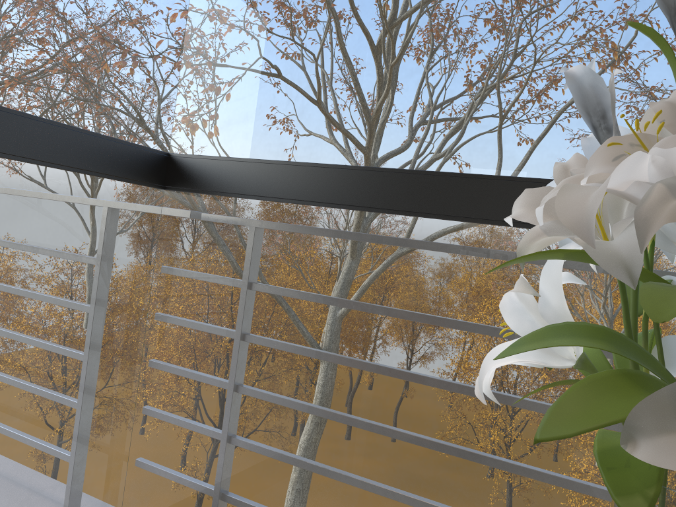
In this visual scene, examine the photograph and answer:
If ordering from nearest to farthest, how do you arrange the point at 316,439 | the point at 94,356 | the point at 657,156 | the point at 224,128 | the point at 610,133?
the point at 657,156 < the point at 610,133 < the point at 224,128 < the point at 94,356 < the point at 316,439

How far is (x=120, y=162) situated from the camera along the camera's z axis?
134 cm

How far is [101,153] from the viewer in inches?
51.1

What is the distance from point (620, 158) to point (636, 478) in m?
0.26

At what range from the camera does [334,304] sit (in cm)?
584

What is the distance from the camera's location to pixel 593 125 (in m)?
0.63

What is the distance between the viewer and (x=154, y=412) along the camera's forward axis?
605cm

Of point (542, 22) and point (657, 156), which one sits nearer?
point (657, 156)

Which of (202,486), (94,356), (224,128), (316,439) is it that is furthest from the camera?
(316,439)

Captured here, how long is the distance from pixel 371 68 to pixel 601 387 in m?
3.39

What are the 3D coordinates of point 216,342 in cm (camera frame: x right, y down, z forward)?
(-773, 601, 3717)

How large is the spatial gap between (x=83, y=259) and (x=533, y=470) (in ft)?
15.5

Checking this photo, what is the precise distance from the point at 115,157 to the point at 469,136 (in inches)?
95.5

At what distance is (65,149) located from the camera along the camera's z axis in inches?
47.8

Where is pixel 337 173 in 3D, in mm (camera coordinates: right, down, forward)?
(-2, -160, 1259)

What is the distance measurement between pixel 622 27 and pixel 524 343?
538 inches

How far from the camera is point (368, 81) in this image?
367 cm

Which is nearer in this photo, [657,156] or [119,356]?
[657,156]

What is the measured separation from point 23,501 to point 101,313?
6.07 feet

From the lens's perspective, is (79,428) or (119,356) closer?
(79,428)

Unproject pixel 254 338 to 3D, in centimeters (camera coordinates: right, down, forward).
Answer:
(-86, 95, 606)

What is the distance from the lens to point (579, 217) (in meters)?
0.45

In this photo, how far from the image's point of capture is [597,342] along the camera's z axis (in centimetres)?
52
